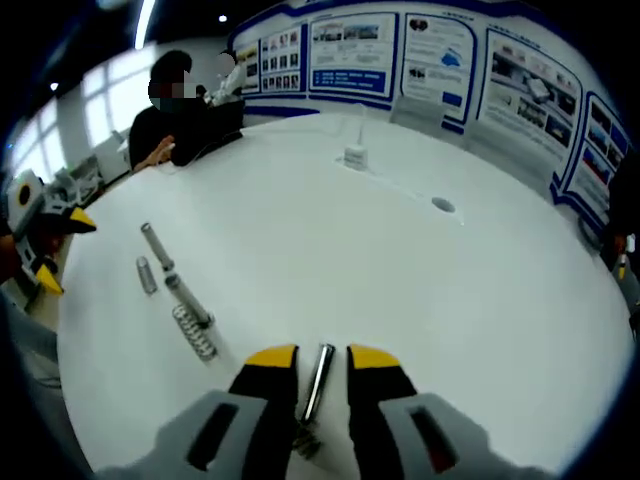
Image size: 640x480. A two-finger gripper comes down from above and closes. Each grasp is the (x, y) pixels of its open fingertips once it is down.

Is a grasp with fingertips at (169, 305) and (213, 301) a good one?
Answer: Yes

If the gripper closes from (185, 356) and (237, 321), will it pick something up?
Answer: No

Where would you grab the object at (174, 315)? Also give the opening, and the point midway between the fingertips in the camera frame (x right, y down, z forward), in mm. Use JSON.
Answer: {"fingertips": [[171, 334], [206, 275]], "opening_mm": 55, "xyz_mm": [-98, 40, 127]}

